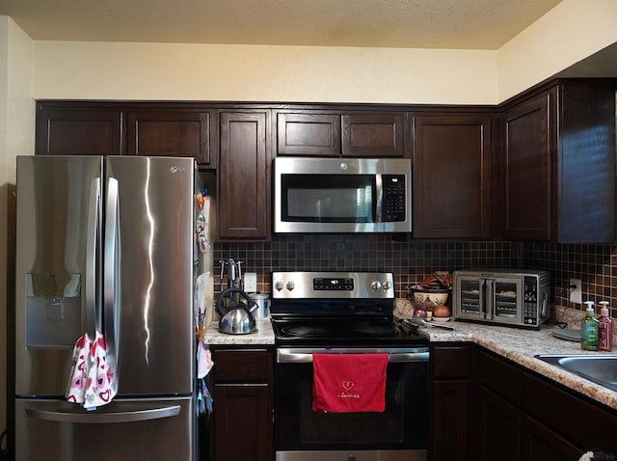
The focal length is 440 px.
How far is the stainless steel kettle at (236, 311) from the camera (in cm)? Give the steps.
Edge pixels: (236, 287), (236, 334)
Physical size ≈ 24.0 cm
Size in pixels = 334 - 287 = 47 px
Depth = focal length × physical size / size in pixels = 440 × 24.0 / 47 = 224.7 cm
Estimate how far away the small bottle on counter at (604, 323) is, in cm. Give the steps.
Edge pixels: (605, 300), (606, 351)
Physical size ≈ 21.4 cm
Size in pixels = √((606 - 605)² + (351 - 300)²) = 51 px
Depth = focal length × physical size / size in pixels = 440 × 21.4 / 51 = 184.6 cm
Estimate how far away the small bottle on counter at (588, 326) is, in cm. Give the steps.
Edge pixels: (588, 300), (590, 350)
Physical size ≈ 21.3 cm
Size in pixels = √((590 - 588)² + (350 - 300)²) = 50 px
Depth = focal length × physical size / size in pixels = 440 × 21.3 / 50 = 187.4 cm
